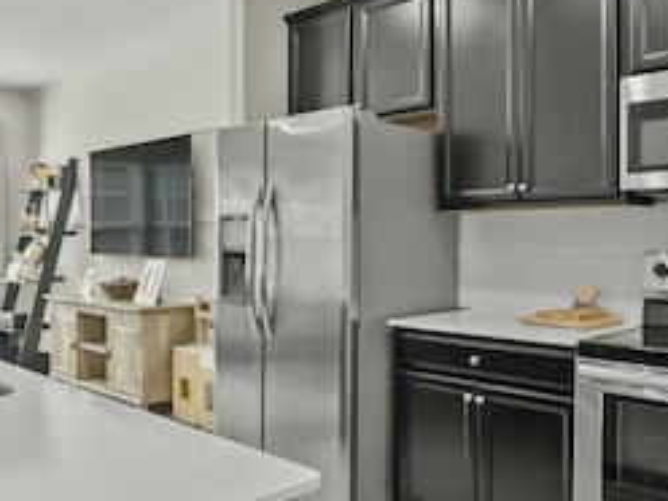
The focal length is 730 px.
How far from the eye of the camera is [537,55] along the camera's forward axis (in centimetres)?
299

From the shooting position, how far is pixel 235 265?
140 inches

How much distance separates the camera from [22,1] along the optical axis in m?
4.35

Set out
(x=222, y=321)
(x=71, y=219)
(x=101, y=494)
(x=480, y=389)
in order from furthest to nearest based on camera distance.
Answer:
(x=71, y=219), (x=222, y=321), (x=480, y=389), (x=101, y=494)

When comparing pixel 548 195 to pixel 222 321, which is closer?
pixel 548 195

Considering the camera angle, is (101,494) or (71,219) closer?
(101,494)

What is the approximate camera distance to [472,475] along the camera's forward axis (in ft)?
9.56

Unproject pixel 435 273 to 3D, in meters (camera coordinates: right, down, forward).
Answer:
(0.46, 0.11, 3.46)

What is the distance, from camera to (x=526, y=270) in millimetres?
3367

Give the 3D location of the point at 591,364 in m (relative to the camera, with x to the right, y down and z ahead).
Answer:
(0.84, 0.38, 2.47)

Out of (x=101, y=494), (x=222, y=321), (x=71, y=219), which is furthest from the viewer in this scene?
(x=71, y=219)

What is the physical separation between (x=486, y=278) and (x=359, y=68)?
3.92 feet

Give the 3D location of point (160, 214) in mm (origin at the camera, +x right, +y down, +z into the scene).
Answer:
(-1299, -272, 5351)

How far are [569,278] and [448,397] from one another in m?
0.77

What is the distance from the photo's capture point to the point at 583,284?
3.19m

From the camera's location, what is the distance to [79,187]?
6226 mm

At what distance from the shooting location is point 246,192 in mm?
3466

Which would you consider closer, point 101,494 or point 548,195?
point 101,494

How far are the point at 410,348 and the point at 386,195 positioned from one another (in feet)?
2.18

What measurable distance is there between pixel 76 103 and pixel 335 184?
13.6ft

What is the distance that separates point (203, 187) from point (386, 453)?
2.67 meters

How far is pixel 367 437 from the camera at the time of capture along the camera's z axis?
3137mm

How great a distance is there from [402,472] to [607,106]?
1.72 metres
